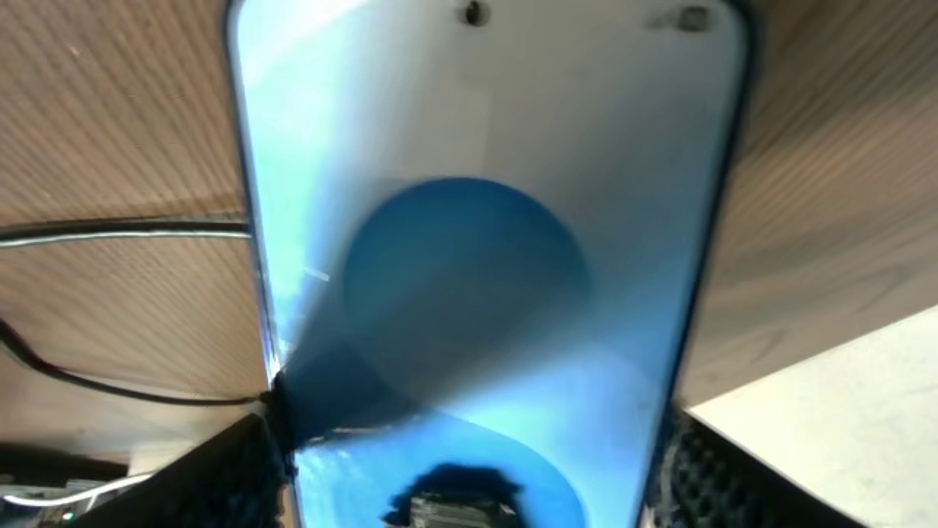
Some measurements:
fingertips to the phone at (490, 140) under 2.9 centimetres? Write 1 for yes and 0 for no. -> 0
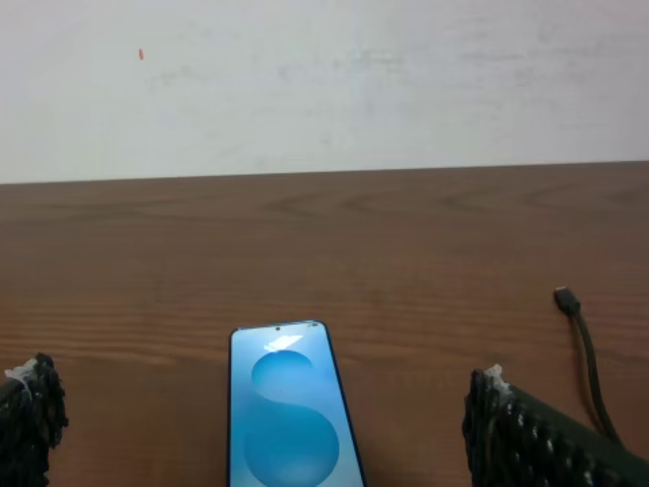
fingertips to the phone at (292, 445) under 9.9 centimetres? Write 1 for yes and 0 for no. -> 0
